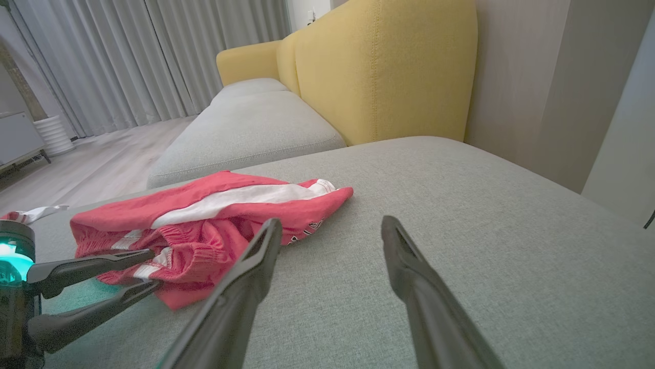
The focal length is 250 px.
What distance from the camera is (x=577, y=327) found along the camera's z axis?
0.174 m

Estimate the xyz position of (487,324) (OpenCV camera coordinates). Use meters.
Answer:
(0.118, 0.088, 0.182)

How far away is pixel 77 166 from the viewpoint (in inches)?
79.84

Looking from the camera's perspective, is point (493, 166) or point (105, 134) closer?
point (493, 166)

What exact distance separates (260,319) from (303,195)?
143 millimetres

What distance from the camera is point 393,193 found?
0.325 metres

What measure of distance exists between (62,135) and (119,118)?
2.422 ft

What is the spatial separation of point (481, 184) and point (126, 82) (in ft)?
13.097

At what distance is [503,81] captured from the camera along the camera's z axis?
59.2 centimetres

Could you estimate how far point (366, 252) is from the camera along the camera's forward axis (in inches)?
9.64

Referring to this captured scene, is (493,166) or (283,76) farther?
(283,76)

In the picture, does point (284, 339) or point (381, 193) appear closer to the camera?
point (284, 339)

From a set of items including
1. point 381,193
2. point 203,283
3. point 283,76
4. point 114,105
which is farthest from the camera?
point 114,105

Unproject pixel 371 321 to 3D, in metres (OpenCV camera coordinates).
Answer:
(0.033, 0.088, 0.192)

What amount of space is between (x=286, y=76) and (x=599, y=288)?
205.9cm

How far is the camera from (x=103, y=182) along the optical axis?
63.42 inches

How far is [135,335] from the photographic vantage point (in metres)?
0.199

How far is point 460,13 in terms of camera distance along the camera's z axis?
55.9 cm

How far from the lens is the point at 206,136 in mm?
767

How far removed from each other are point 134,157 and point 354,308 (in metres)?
2.439

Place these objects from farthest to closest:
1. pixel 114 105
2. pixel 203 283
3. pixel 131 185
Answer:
pixel 114 105 → pixel 131 185 → pixel 203 283

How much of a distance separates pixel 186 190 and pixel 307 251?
15.6cm

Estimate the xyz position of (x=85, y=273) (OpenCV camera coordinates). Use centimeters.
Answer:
(-19.8, 5.6, 19.9)
